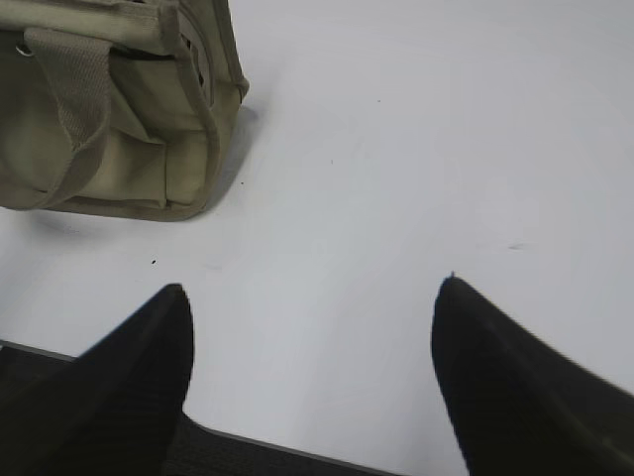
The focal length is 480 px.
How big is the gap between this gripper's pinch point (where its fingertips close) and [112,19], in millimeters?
205

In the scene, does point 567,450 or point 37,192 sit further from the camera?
point 37,192

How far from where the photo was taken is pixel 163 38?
0.246 meters

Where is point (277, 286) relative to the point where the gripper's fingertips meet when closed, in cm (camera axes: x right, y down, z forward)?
(-2.9, 2.3, 23.7)

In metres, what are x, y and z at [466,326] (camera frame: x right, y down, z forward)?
(0.030, 0.021, 0.098)

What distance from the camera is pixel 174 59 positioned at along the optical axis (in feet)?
0.862

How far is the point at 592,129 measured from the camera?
1.481ft

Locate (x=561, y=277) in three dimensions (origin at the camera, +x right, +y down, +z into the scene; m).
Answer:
(0.177, 0.042, 0.358)

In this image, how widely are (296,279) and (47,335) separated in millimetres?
177

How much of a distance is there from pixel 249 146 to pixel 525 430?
1.300 ft

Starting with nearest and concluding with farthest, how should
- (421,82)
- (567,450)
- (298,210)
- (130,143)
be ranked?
(567,450), (130,143), (298,210), (421,82)

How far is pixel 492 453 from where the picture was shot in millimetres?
88

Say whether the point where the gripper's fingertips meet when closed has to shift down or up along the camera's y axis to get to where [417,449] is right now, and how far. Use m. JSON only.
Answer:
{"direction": "down", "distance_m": 0.110}

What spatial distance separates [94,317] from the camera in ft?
1.140

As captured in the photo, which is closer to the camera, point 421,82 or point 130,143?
point 130,143

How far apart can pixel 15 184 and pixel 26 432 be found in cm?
33.3

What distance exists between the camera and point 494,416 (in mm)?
87

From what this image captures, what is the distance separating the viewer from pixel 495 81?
0.496 meters

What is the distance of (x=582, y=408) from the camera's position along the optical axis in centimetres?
6.8

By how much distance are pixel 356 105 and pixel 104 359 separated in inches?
16.63

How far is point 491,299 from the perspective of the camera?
1.139 ft

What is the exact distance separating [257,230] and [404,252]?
0.386 ft

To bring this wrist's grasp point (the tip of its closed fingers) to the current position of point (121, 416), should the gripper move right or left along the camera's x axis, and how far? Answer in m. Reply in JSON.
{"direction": "left", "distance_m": 0.031}

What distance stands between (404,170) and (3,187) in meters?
0.307

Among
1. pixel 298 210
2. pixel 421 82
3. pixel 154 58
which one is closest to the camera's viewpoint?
pixel 154 58

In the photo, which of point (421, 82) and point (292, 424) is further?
point (421, 82)

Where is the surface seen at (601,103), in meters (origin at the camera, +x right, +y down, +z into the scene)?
(0.273, -0.112, 0.473)
